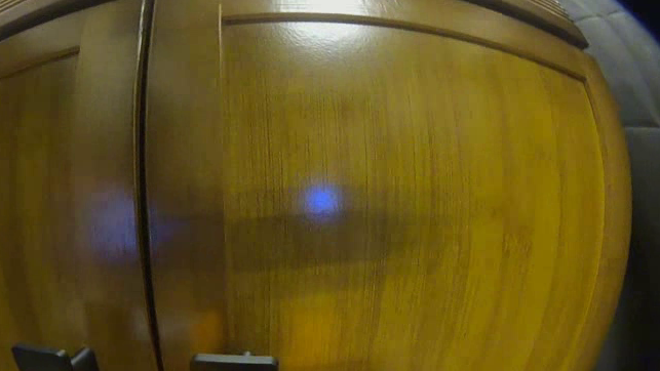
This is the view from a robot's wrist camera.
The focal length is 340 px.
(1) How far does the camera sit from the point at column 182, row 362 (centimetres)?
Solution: 10.9 centimetres.
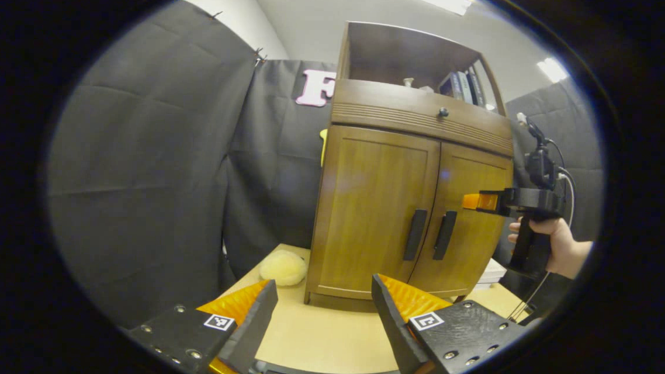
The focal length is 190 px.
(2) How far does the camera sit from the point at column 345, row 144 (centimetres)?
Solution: 49.8 centimetres.
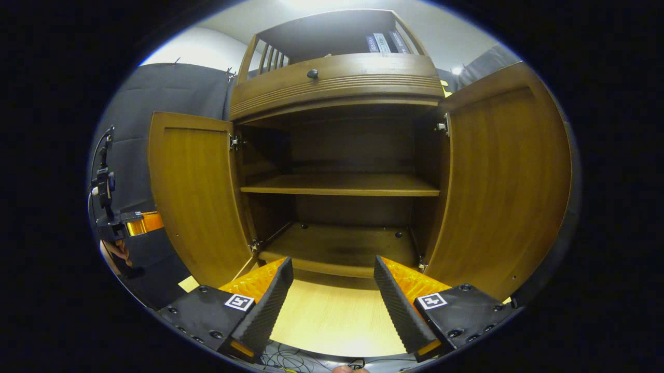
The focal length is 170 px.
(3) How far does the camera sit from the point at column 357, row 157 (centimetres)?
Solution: 65.4 centimetres.
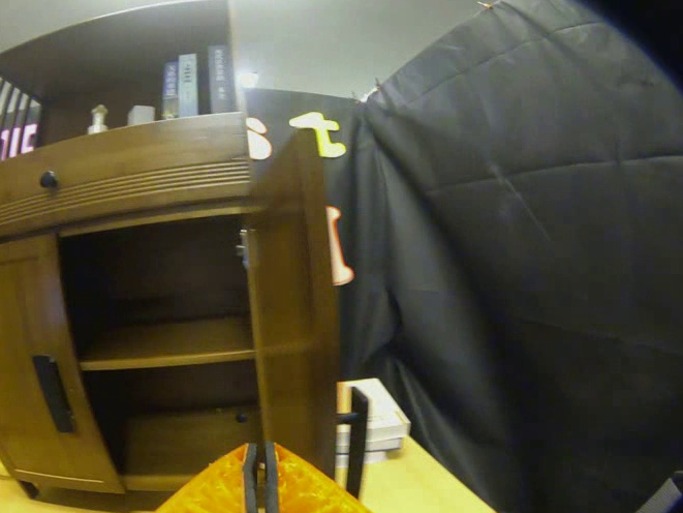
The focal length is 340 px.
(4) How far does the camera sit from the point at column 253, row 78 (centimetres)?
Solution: 126.1 centimetres.
